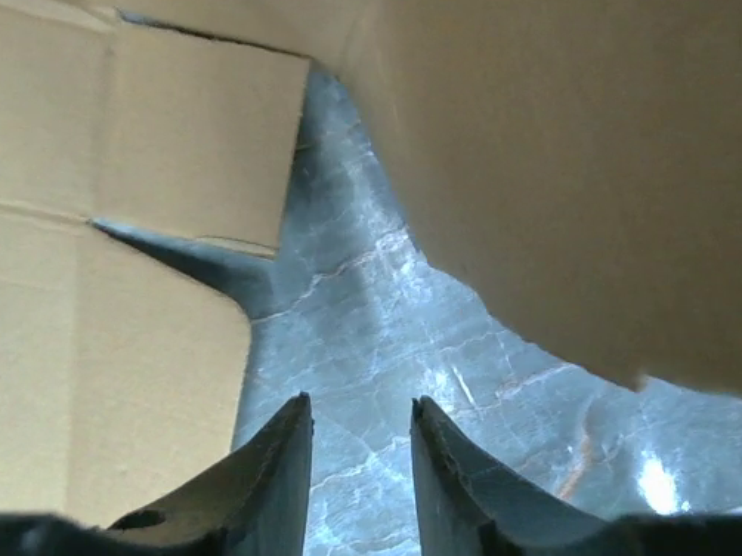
What is the forward (approach-axis) distance from the jaw tips to the cardboard located at <70, 373>?
Answer: 3 centimetres
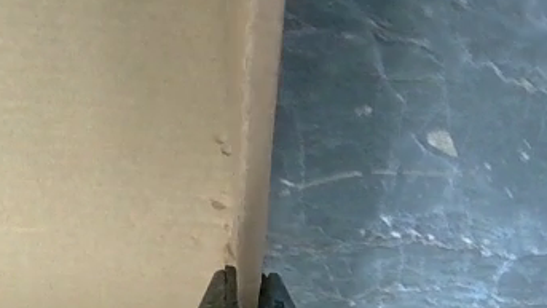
What is the forward (approach-axis) distance from the jaw tips to the box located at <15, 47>?
Answer: 5 centimetres
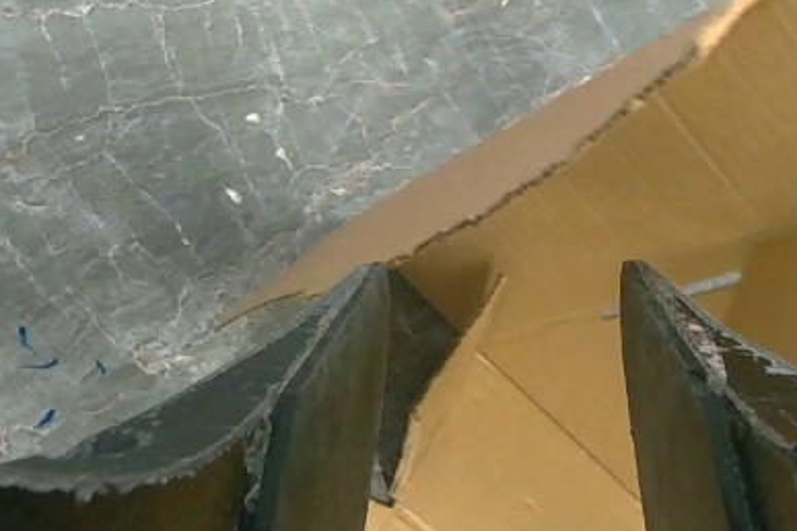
What is the forward (approach-axis) distance from the jaw tips to the cardboard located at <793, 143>?
Answer: 3 centimetres
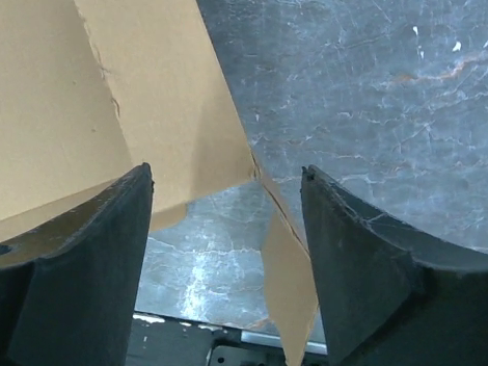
What is the forward (approach-axis) distance from the jaw tips to the box located at <58, 67>?
Answer: 19 centimetres
